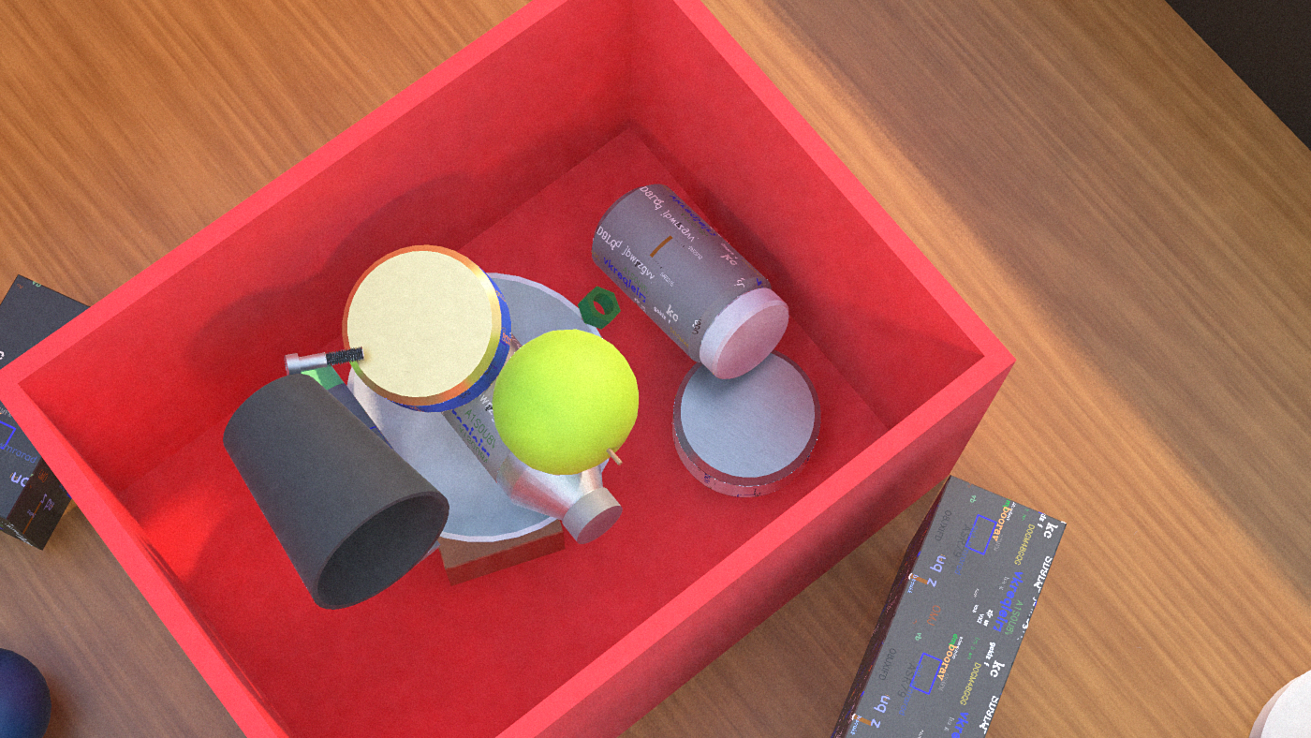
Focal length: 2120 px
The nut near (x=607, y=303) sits 117.9 centimeters from the camera.
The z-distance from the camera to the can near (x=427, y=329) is 110.1 centimeters.
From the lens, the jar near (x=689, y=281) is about 118.4 centimeters away.
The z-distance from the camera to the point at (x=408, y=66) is 132.1 centimeters.
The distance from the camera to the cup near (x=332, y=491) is 101.5 centimeters.
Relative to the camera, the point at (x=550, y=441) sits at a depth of 105.0 centimeters.
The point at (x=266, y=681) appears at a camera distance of 120.0 centimeters.
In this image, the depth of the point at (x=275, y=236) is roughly 108.8 centimeters.
